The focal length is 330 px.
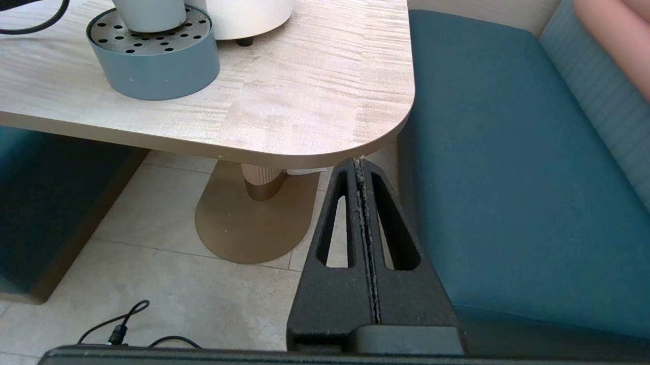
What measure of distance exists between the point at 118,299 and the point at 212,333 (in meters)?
0.285

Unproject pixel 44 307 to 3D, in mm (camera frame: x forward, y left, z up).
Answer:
(872, 752, -334)

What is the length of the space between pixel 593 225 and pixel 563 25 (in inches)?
33.27

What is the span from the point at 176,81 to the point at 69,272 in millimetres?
914

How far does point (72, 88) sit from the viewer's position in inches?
13.52

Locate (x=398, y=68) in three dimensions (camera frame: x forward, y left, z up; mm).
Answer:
(397, -89, 140)

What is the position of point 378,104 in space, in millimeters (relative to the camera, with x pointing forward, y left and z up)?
(354, -58, 85)

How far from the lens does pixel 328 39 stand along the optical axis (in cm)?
43.5

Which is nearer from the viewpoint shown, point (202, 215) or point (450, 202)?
point (450, 202)

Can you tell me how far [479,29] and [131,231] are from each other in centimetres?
136.4

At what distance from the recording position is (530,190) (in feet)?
2.263

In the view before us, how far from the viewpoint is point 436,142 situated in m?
0.765

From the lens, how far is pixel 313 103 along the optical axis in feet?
1.143

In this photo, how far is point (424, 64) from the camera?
989 millimetres

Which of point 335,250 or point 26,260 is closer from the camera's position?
point 26,260

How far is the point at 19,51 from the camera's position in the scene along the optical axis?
1.257 feet

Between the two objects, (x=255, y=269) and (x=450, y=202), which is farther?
(x=255, y=269)

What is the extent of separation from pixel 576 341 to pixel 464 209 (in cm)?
28.8

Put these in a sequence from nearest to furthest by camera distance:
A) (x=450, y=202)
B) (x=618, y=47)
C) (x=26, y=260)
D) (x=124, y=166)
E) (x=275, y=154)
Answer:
(x=275, y=154) → (x=450, y=202) → (x=26, y=260) → (x=618, y=47) → (x=124, y=166)

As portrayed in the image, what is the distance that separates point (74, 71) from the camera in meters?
0.364

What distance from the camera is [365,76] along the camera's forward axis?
1.258 ft

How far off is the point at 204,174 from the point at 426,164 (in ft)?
2.645

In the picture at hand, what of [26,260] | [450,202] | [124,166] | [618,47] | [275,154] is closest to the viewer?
[275,154]
